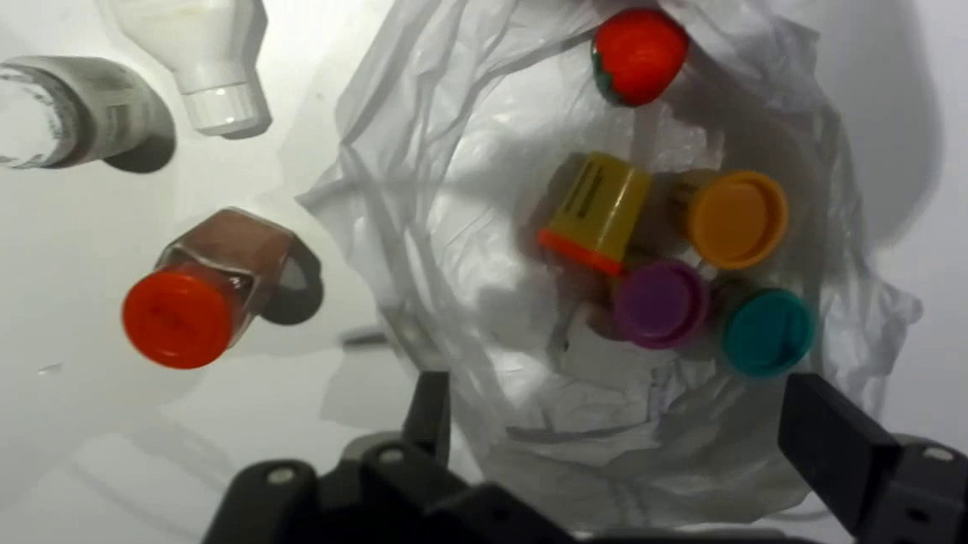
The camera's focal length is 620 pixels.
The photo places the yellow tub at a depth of thirty-three centimetres.
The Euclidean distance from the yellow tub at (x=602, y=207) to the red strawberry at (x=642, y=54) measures eight centimetres.
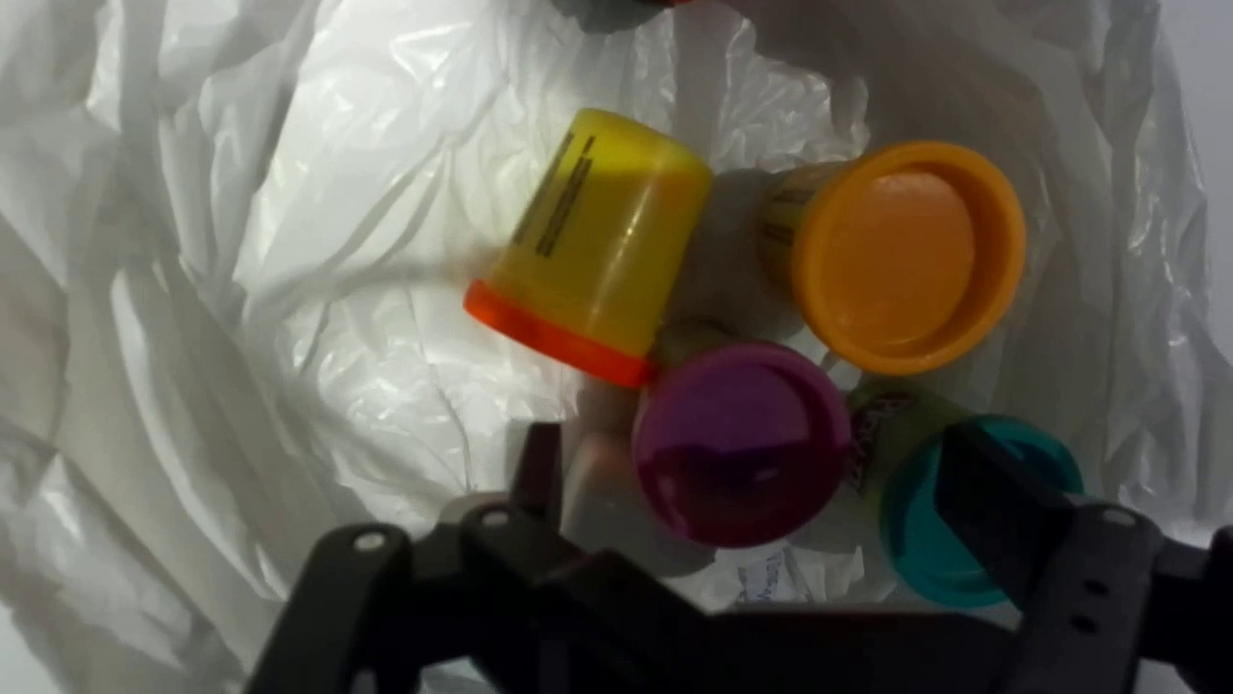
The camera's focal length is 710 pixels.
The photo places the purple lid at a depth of seventeen centimetres.
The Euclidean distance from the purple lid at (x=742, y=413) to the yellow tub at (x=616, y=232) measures five centimetres.
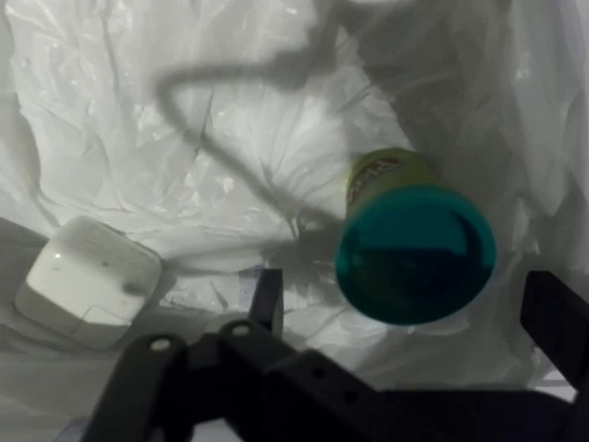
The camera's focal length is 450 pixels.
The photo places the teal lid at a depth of fifteen centimetres.
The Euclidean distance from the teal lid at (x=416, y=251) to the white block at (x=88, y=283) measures thirteen centimetres.
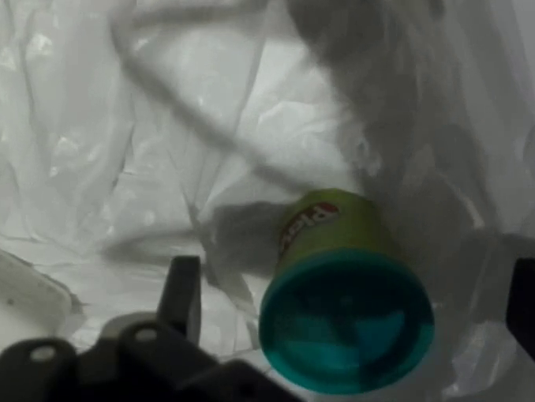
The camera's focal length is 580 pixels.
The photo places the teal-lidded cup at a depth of seventeen centimetres.
